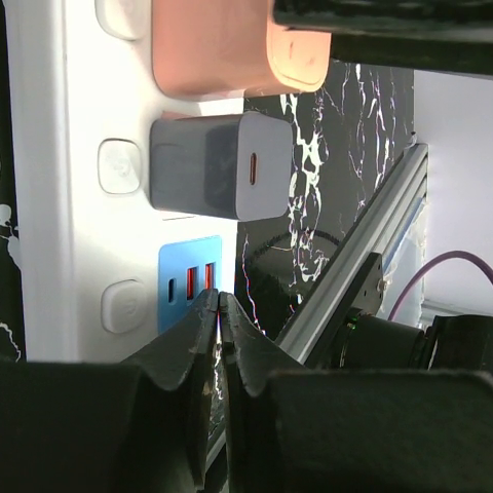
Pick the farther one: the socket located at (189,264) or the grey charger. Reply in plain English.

My answer is the socket.

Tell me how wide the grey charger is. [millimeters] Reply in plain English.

Close to 26 millimetres.

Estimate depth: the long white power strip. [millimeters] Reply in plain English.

I'd say 102 millimetres.

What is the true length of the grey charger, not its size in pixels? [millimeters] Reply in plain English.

42 millimetres end to end.

